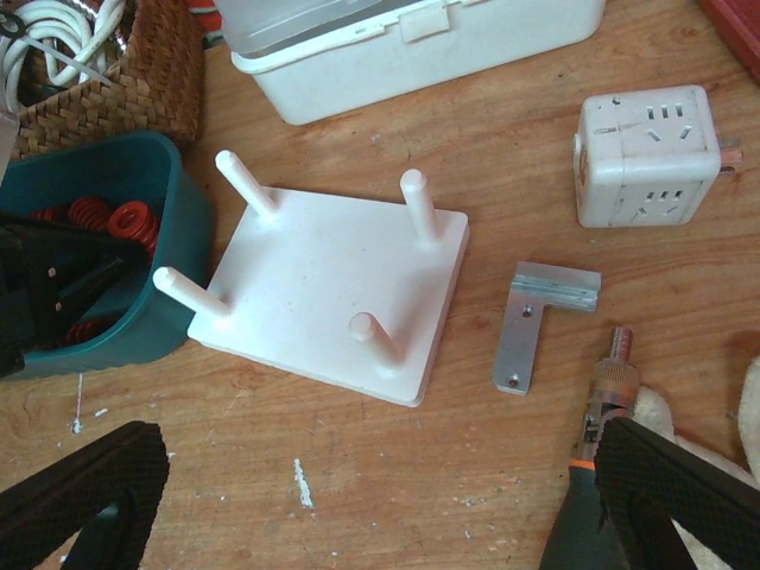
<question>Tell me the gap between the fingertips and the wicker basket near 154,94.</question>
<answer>About 34.4 cm from the wicker basket near 154,94.</answer>
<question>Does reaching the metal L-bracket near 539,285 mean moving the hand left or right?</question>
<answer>I'm going with right.</answer>
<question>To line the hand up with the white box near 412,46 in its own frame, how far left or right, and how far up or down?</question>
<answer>The sideways and vertical offset from the gripper's axis to the white box near 412,46 is 1.9 cm to the right and 7.5 cm up.</answer>
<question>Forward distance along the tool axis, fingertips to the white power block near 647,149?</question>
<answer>Roughly 16.2 cm.</answer>
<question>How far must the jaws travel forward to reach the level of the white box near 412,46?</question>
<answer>Roughly 28.5 cm ahead of the tips.</answer>
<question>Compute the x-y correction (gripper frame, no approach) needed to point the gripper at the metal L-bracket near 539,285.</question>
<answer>Go 8.7 cm to the right and 4.4 cm down.</answer>
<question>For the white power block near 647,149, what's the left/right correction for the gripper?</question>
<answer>Around 12.9 cm to the right.</answer>
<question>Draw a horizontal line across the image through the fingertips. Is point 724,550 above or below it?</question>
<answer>Point 724,550 appears below the fingertips in the image.</answer>
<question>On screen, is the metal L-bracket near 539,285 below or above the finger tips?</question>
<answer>In the image, the metal L-bracket near 539,285 is above the finger tips.</answer>
